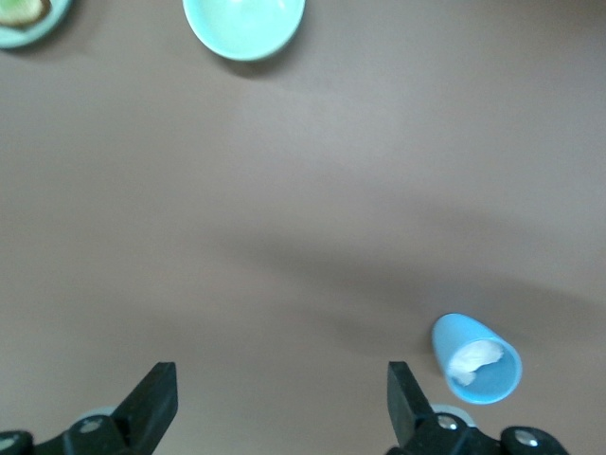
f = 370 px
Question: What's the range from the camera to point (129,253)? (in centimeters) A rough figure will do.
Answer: 50

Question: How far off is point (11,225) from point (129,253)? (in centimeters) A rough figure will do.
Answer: 17

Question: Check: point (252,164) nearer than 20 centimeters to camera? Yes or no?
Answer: No.

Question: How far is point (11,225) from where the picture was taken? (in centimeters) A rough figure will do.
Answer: 51

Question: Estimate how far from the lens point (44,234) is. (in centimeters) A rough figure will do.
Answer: 51

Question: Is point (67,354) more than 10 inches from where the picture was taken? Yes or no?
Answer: Yes.

